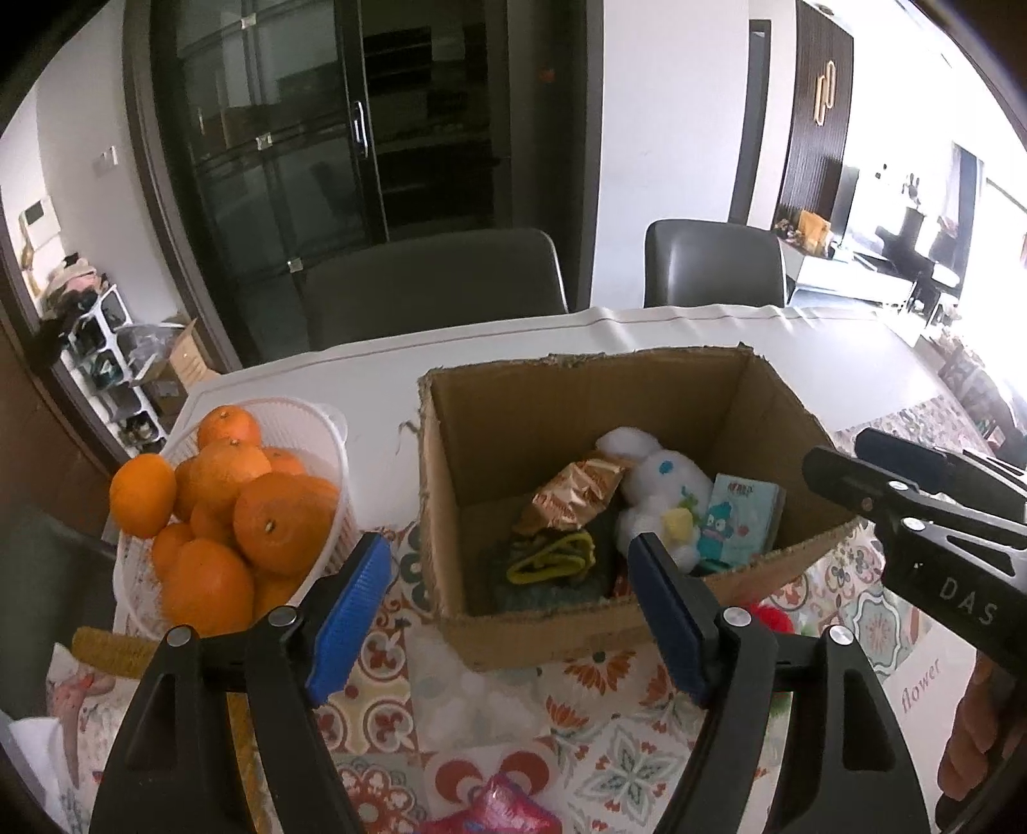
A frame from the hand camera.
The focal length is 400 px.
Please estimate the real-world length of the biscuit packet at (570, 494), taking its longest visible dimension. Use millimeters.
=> Approx. 80 mm
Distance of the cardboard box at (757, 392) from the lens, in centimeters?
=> Approx. 24.6 cm
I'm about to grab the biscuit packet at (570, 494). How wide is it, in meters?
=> Approx. 0.037 m
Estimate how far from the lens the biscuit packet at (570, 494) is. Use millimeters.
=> Approx. 239 mm
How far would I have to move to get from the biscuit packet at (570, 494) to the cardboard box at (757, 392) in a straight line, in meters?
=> Approx. 0.159 m
